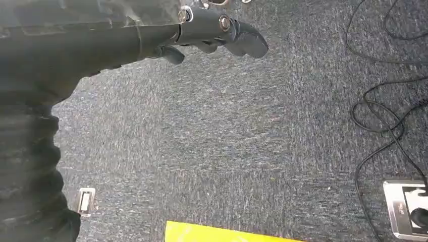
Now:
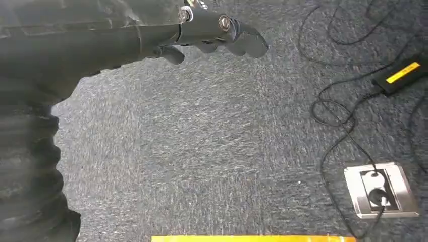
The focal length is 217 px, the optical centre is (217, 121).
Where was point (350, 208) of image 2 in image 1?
[385, 225]
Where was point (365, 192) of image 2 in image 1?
[407, 211]
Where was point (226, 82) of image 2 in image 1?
[257, 71]
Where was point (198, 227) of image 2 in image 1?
[214, 219]
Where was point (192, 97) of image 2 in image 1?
[218, 84]
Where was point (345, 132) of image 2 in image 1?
[390, 140]
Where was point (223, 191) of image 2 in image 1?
[243, 186]
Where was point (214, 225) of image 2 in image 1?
[231, 219]
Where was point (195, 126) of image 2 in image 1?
[220, 115]
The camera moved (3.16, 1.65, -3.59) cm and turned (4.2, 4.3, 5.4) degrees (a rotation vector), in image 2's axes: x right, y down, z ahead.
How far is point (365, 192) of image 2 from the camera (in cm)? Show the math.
Match in image 1: (407, 211)
Lens distortion: small
Corrected for the turn = (407, 211) rotated by (-4.2, -4.3, -5.4) degrees = (393, 207)
Parallax in x = 393 - 365 = 28 px
Pixels from centre = 393 - 217 = 176 px
Depth = (focal length * move right - pixels from centre * move ahead) / parallax = (217 * 3.16 - 176 * (-3.59)) / 28 = (685.72 - (-631.84)) / 28 = 1317.56 / 28 = 47.1 cm
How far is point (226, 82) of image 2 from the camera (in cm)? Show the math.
Match in image 1: (257, 71)
Lens distortion: small
Corrected for the turn = (257, 71) rotated by (-4.2, -4.3, -5.4) degrees = (236, 85)
Parallax in x = 236 - 226 = 10 px
Pixels from centre = 236 - 217 = 19 px
Depth = (focal length * move right - pixels from centre * move ahead) / parallax = (217 * 3.16 - 19 * (-3.59)) / 10 = (685.72 - (-68.21)) / 10 = 753.93 / 10 = 75.4 cm
